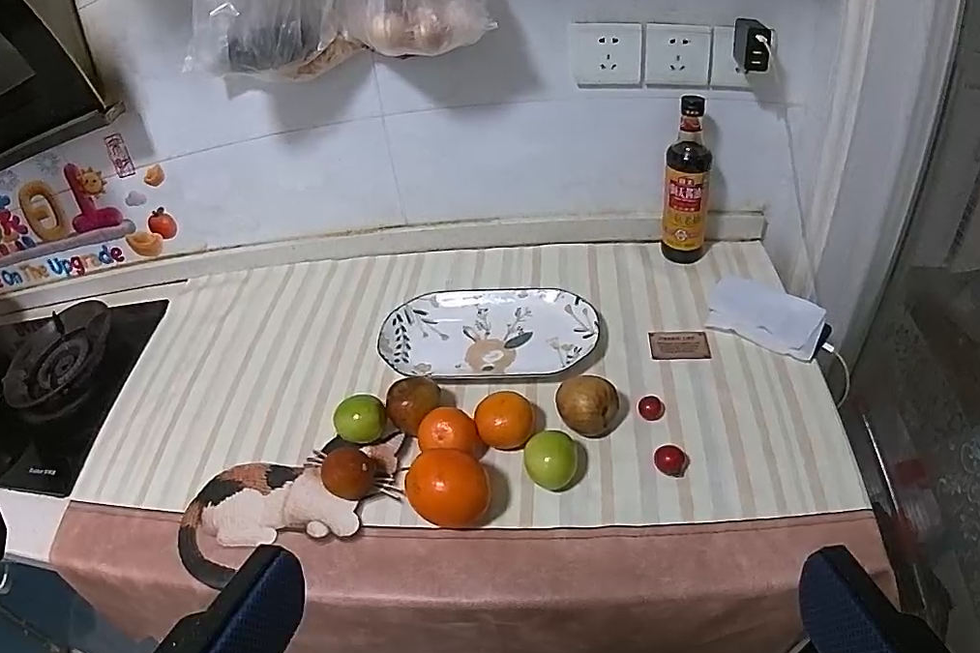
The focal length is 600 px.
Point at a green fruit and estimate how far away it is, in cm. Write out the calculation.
Pixel: (552, 453)
Edge pixels: (550, 430), (550, 489)
Span in the image = 489 - 430 = 59 px
True span ≈ 6.0 cm
Depth = focal length × true span / span in the image = 600 × 6.0 / 59 = 61.0 cm
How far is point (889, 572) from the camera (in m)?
0.52
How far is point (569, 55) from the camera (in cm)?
69.4
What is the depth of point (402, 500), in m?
0.61
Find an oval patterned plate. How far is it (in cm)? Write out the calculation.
Pixel: (456, 335)
Edge pixels: (378, 337), (598, 331)
Span in the image = √((598 - 378)² + (337 - 331)²) = 220 px
True span ≈ 28.0 cm
Depth = focal length × true span / span in the image = 600 × 28.0 / 220 = 76.4 cm
